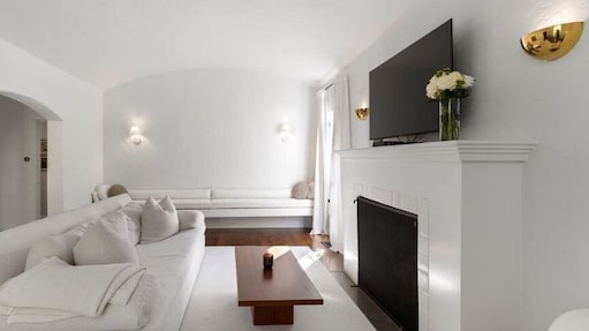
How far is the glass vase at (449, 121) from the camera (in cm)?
200.6
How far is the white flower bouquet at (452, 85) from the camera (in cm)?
195.8
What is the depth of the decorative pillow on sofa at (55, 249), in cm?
186.5
